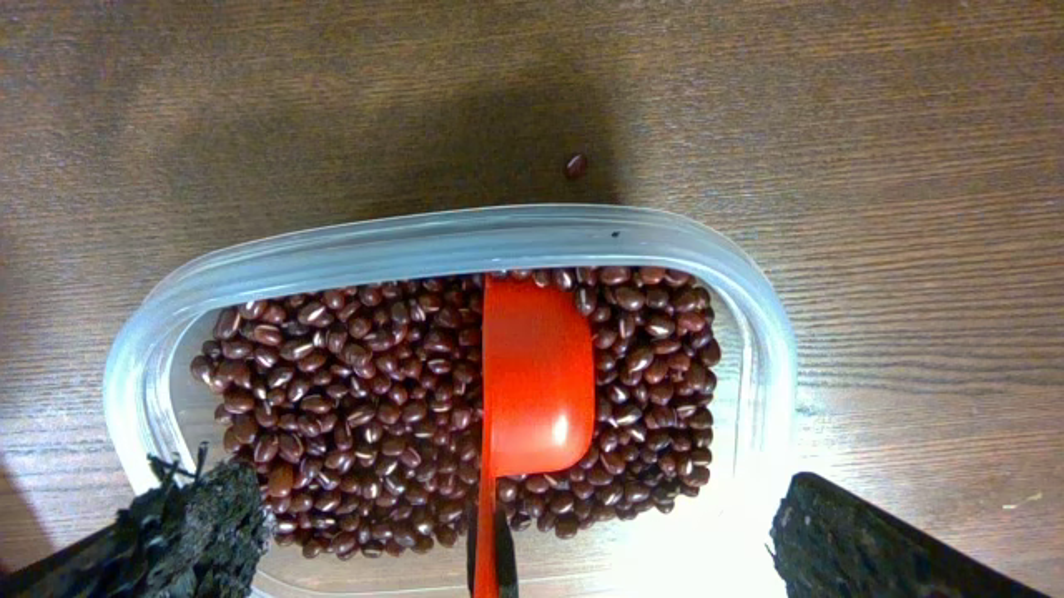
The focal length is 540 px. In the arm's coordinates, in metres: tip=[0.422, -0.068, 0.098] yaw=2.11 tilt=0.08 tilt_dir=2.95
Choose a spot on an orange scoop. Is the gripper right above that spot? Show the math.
Orange scoop: at (537, 331)
Spot straight below the gripper: (518, 377)
Gap right in the picture ≈ 0.004 m
Gap up in the picture ≈ 0.009 m
Picture right, in the arm's axes = (cos(yaw), sin(yaw)) = (cos(2.11), sin(2.11)) = (-0.513, 0.858)
Picture up, in the arm's axes = (-sin(yaw), cos(yaw)) = (-0.858, -0.513)
Move = gap right × picture right + gap up × picture up = 0.004 × (-0.513, 0.858) + 0.009 × (-0.858, -0.513) = (-0.010, -0.001) m
Target = tip + move = (0.422, -0.068) + (-0.010, -0.001) = (0.412, -0.069) m
Distance to move = √((-0.010)² + (-0.001)²) = 0.010 m
Lined up (within 0.02 m)? 0.010 < 0.02, so yes
